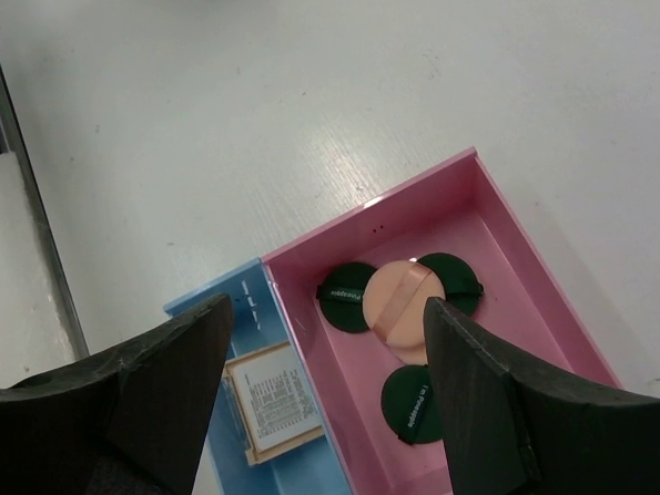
The distance between the lens and the tray at [499, 197] is 25cm.
The range from the camera to the spot at [263, 39] is 42cm.
The depth of the spot at [429, 107] is 36cm.
In camera coordinates, the palette at [271, 400] has a depth of 29cm.
Seen from the camera, the spot at [392, 126] lies at a depth of 36cm.
Between the spot at [651, 184] and the spot at [240, 101], the object deeper in the scene is the spot at [240, 101].
From where the picture was taken, the spot at [308, 409] is about 29cm away.
